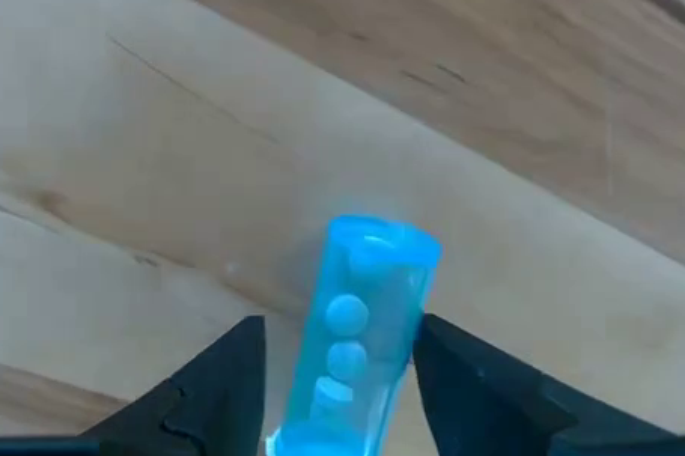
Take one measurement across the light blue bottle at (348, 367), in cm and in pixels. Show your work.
True span ≈ 2.2 cm
Endpoints: (300, 355), (399, 381)
Span in pixels = √((399 - 300)² + (381 - 355)²) = 102 px
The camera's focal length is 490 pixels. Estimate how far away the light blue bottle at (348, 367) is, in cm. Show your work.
Distance from the camera = focal length × true span / span in pixels = 490 × 2.2 / 102 = 10.6 cm
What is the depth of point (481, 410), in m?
0.08
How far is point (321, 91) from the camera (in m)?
0.10
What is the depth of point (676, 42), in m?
0.10
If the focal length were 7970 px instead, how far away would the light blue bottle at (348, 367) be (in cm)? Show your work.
Distance from the camera = focal length × true span / span in pixels = 7970 × 2.2 / 102 = 171.9 cm
